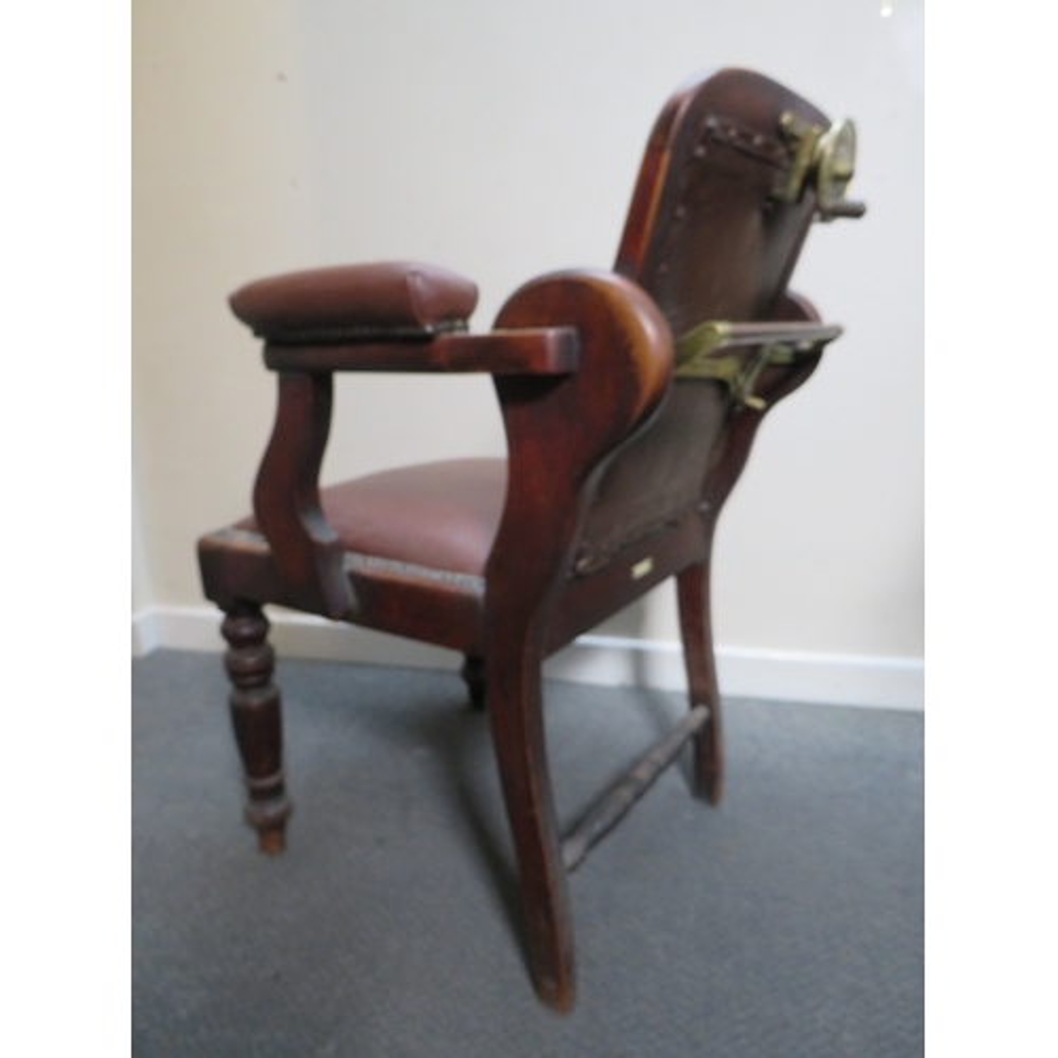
Question: Roughly how far is the curved rear leg located at (x=532, y=815) from the leather seat cushion located at (x=422, y=513) in the actual scene?
Options: 1.04 metres | 1.64 metres | 0.42 metres | 0.66 metres
Answer: 0.42 metres

Question: how far away is the reclining back rest from the camera in this shot
Options: 1.04 metres | 0.44 metres | 0.68 metres
Answer: 1.04 metres

Question: What's the distance to the curved rear leg located at (x=532, y=815) from the camera position?
Options: 1.17 metres | 1.66 metres | 0.82 metres | 0.58 metres
Answer: 1.17 metres

Question: Depth estimate for the leather seat cushion located at (x=422, y=513), please.
Options: 0.62 metres | 0.15 metres | 0.30 metres | 1.29 metres
Answer: 1.29 metres

